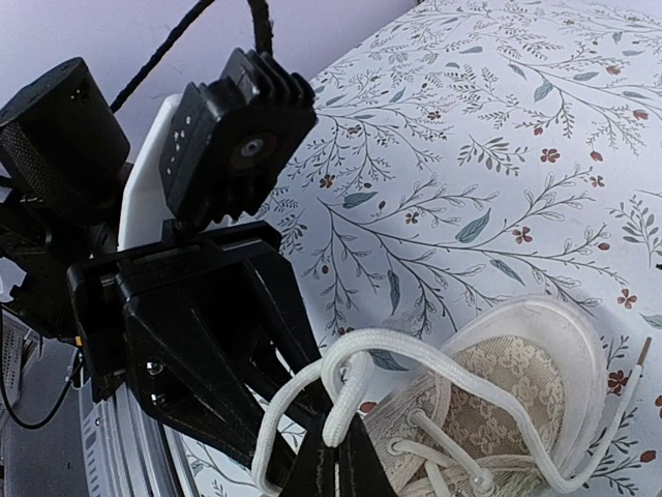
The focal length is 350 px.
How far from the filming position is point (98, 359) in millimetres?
114

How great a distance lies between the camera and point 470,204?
249mm

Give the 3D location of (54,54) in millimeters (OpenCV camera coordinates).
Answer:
(-405, -279, 347)

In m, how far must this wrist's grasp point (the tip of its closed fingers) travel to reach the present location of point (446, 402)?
0.07

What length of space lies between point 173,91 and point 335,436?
559 millimetres

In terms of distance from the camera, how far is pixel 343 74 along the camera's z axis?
470mm

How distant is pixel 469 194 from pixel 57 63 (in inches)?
22.25

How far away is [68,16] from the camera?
0.33 metres

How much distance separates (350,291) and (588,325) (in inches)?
6.55

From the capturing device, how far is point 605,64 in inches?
9.90

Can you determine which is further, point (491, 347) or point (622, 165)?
point (622, 165)

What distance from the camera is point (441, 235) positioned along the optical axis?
24.7 cm

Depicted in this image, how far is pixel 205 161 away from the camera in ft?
0.29

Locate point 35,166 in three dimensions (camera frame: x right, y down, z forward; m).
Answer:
(-0.134, -0.036, 0.117)

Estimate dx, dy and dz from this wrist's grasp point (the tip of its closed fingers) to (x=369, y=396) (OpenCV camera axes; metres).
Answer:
(0.022, 0.041, 0.113)

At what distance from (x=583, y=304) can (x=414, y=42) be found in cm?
41.9

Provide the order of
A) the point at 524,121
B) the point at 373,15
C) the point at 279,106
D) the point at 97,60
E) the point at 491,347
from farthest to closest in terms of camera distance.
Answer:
the point at 373,15 > the point at 97,60 > the point at 524,121 > the point at 491,347 > the point at 279,106

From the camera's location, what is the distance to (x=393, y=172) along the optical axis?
30.7 cm

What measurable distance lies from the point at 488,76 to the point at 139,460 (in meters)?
0.52

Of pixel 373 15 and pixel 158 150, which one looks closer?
pixel 158 150

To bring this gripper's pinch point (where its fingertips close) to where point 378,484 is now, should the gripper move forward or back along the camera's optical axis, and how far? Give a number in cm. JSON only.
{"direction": "back", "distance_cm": 3.4}

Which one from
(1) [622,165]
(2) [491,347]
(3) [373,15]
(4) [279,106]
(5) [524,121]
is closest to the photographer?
(4) [279,106]

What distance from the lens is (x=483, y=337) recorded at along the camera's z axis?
14.6 cm

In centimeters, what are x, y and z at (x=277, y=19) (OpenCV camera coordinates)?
(-9.1, -37.4, 49.5)

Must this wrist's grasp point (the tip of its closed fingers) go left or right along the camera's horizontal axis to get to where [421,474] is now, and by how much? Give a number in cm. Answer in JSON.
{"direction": "right", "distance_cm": 3.5}

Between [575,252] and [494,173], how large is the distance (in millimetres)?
93

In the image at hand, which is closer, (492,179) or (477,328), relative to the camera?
(477,328)
